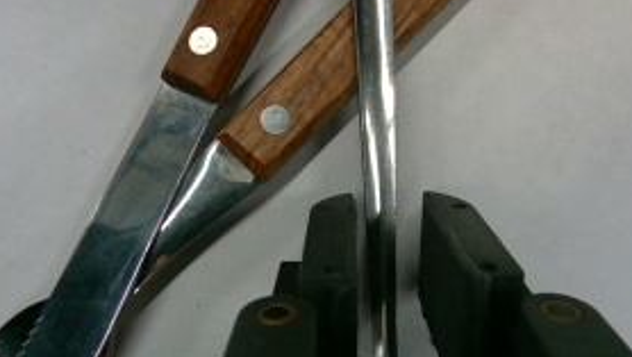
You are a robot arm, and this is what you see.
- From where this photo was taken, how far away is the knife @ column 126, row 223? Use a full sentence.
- The z-distance from the camera to the knife @ column 126, row 223 is 10.0 cm.
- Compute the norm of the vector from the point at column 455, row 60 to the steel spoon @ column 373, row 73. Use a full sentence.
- From the point at column 455, row 60 to the steel spoon @ column 373, row 73 it is 2.7 cm.
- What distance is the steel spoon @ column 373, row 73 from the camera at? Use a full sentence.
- The z-distance from the camera to the steel spoon @ column 373, row 73 is 9.8 cm.
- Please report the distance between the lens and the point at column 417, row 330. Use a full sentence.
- From the lens, the point at column 417, row 330 is about 10.6 cm away.
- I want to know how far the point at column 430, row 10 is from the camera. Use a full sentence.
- Relative to the camera, the point at column 430, row 10 sits at a depth of 10.5 cm.
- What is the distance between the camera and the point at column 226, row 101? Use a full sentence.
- The point at column 226, row 101 has a depth from the camera of 11.0 cm.
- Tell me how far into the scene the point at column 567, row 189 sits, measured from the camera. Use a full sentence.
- The range from the camera to the point at column 567, row 189 is 11.2 cm.
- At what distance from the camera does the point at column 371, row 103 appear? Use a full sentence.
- Measured from the camera, the point at column 371, row 103 is 9.4 cm away.
